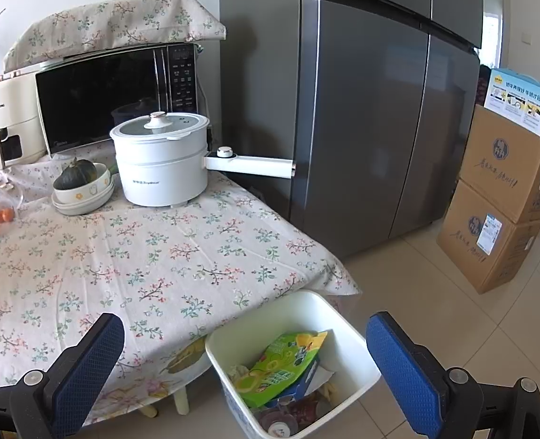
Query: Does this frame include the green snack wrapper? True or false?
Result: true
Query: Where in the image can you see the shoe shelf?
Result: not in view
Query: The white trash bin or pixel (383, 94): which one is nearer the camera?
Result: white trash bin
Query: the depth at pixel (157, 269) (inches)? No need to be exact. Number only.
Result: 19
